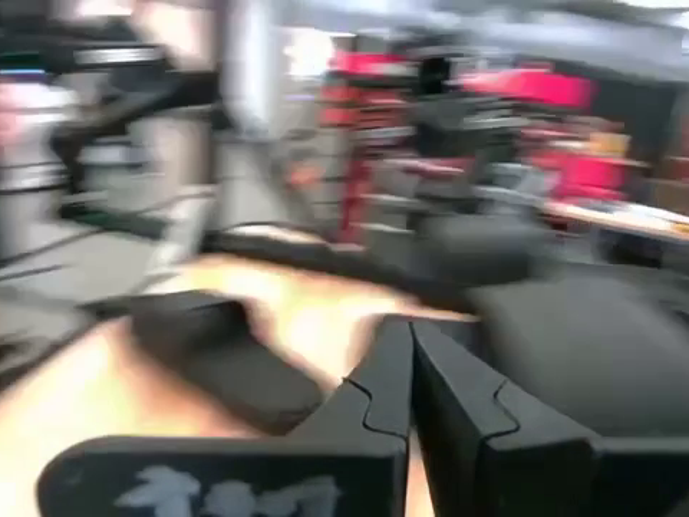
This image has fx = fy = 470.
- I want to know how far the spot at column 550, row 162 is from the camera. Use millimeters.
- Close to 2084 mm.
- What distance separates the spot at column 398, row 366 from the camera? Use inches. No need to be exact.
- 3 in.
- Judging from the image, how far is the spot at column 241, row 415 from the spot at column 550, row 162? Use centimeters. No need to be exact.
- ~206 cm
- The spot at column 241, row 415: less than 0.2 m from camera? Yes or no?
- no
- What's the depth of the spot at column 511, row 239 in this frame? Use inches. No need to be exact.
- About 13 in.
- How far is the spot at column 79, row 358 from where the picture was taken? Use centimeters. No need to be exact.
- Looks like 45 cm.
